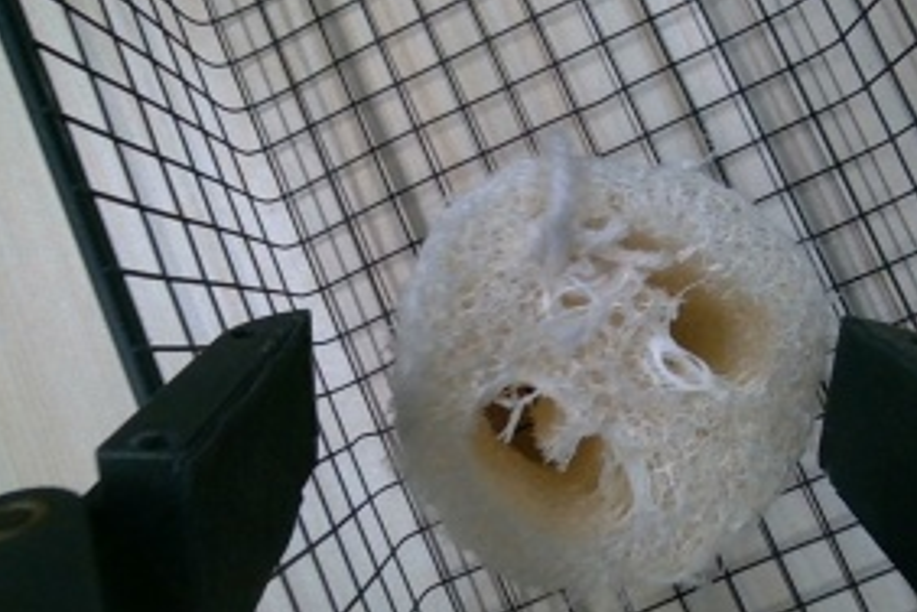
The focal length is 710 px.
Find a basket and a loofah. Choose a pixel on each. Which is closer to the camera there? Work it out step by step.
Basket: pixel (291, 66), depth ≈ 18.6 cm
Loofah: pixel (612, 323), depth ≈ 9.3 cm
Comparison: 9.3 < 18.6
Answer: loofah
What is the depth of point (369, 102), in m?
0.184
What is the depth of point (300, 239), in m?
0.184
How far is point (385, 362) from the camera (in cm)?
18.1
